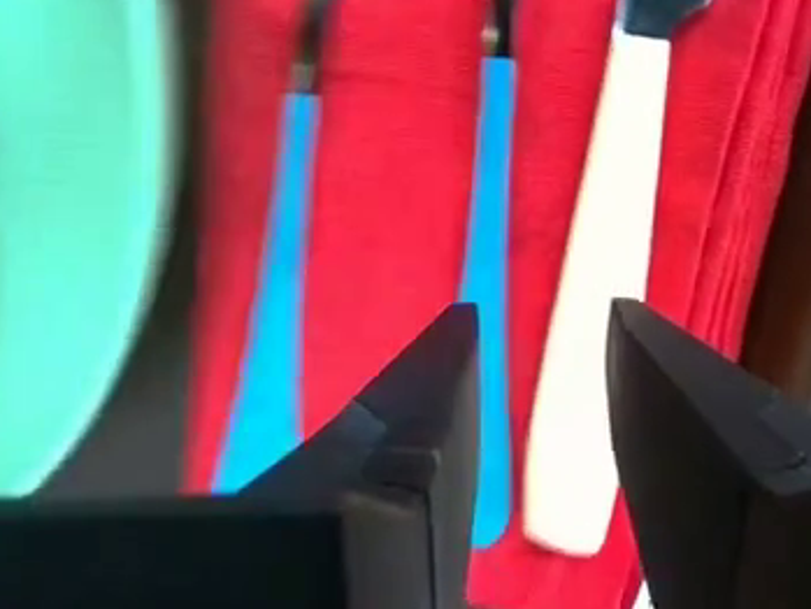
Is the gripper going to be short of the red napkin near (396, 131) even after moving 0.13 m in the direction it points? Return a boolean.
False
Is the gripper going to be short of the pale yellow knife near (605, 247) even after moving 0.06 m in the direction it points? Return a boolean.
False
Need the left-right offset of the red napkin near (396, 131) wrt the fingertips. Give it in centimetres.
Left 2.4 cm.
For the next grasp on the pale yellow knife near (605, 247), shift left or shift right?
Right.
